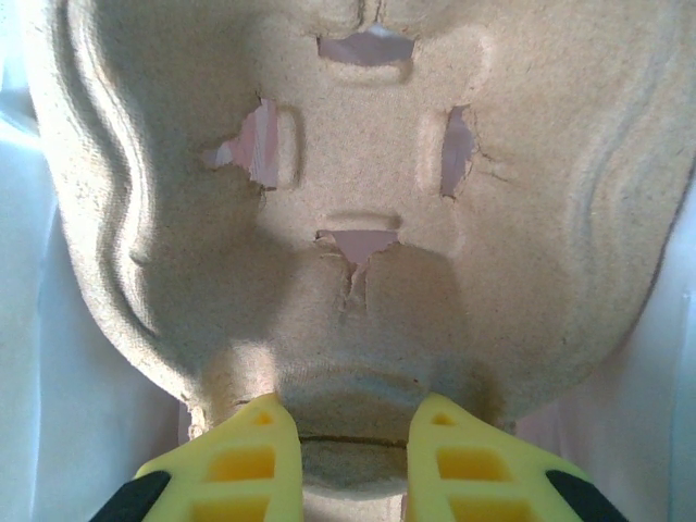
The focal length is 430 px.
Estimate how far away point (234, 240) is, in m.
0.098
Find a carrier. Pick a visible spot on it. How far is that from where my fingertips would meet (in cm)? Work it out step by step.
Where the fingertips would meet: pixel (355, 423), depth ≈ 9.3 cm
Carrier: pixel (359, 185), depth ≈ 9.9 cm
Ahead = object depth - fingertip depth = 9.9 - 9.3 = 0.6 cm
Right of the fingertips ≈ 0.1 cm
Down from the fingertips ≈ -5.3 cm
Straight-line distance = sqrt(ahead^2 + right^2 + down^2) = sqrt(0.6^2 + 0.1^2 + (-5.3)^2) = 5.3 cm
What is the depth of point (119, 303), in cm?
8.0
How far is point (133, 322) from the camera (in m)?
0.082
